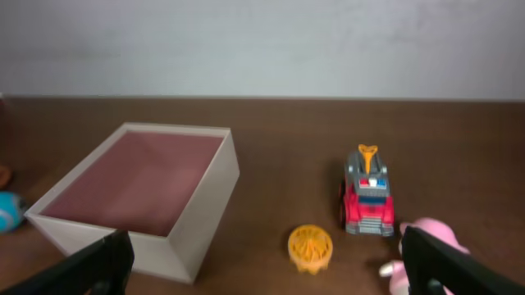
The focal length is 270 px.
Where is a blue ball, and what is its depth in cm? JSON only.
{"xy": [15, 211], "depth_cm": 39.5}
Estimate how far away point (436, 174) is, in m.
0.408
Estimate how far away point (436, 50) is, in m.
0.513
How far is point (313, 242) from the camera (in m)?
0.311
